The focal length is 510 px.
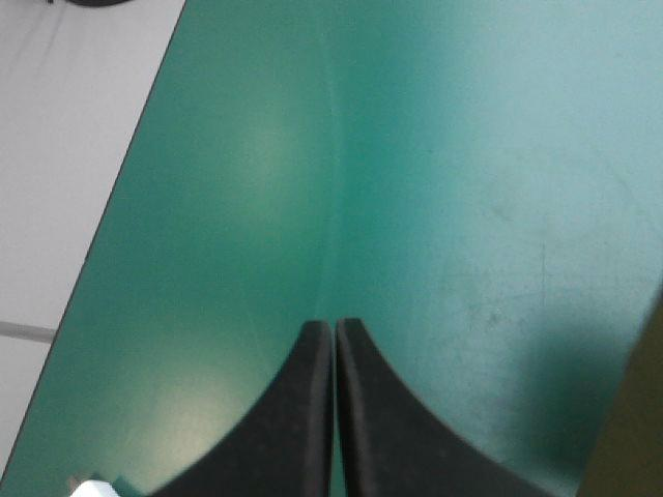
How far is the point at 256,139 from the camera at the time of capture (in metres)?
0.43

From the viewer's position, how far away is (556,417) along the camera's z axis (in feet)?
1.05

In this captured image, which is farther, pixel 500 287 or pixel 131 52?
pixel 131 52

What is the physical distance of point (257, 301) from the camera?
38.4 cm

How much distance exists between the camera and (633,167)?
14.51 inches

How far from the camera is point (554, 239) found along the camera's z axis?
1.182 ft

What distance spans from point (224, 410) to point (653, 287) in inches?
11.79

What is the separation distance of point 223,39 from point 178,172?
0.14 m

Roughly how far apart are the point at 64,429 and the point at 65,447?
0.043 feet

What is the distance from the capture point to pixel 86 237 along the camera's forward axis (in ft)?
1.42

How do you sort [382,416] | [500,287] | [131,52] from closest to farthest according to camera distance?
[382,416] → [500,287] → [131,52]

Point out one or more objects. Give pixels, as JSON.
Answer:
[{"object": "box", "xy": [640, 413]}]

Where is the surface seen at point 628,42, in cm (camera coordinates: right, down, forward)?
(23.4, -14.1, 40.3)

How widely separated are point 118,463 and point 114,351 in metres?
0.08

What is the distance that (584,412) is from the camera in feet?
1.05

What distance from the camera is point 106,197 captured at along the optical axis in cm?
44.4

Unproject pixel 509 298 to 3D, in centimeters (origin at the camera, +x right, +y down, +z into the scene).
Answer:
(12.4, 5.2, 35.2)
